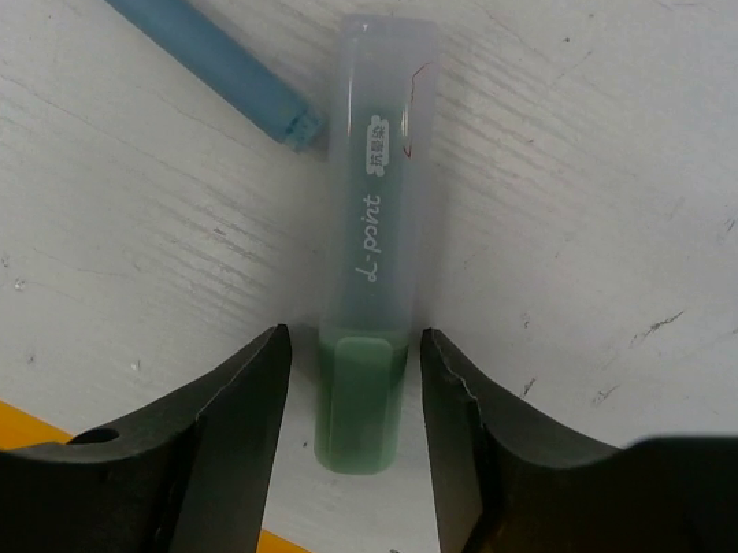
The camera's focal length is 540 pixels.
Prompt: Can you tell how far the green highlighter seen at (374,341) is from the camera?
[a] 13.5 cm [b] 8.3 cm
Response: [a]

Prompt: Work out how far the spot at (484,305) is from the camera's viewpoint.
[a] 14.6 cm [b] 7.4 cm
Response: [a]

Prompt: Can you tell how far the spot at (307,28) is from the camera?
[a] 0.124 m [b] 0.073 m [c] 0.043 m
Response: [a]

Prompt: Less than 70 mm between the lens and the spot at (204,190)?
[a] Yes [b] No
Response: [b]

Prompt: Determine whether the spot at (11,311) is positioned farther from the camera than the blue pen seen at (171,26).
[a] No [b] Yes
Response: [b]

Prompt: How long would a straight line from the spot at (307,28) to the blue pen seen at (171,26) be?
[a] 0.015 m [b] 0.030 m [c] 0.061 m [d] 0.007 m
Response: [b]

